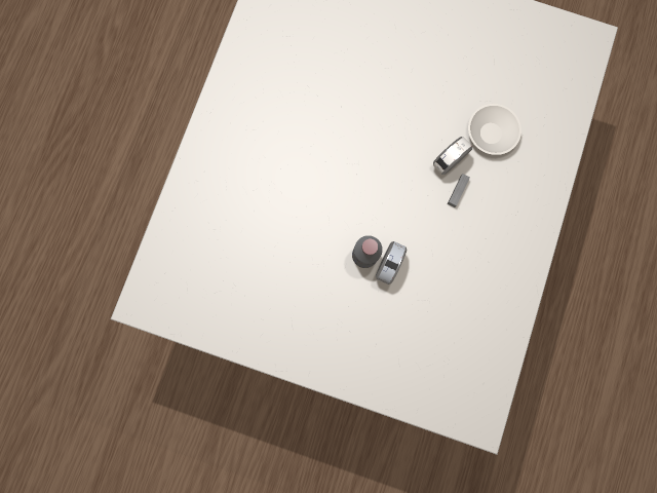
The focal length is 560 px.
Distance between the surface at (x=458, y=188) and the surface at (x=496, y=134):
0.158 meters
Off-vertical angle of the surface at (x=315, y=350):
90 deg
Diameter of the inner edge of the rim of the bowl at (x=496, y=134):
0.106 meters
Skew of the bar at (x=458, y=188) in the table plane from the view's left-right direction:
63 deg
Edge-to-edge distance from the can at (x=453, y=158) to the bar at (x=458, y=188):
0.023 meters
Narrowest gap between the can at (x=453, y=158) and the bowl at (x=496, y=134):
0.016 meters
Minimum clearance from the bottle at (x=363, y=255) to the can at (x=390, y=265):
0.009 meters
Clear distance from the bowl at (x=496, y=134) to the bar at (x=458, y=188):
0.060 meters
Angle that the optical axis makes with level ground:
81 deg
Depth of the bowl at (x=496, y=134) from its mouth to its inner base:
0.027 meters
